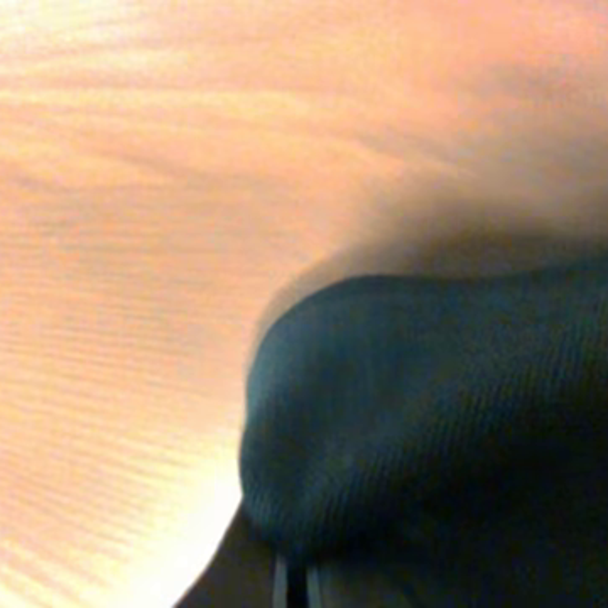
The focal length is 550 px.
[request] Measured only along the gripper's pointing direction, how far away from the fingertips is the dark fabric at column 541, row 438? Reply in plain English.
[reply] Approximately 1.2 inches.
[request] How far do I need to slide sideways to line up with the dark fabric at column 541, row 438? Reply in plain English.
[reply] For the dark fabric at column 541, row 438: 2.3 inches right.
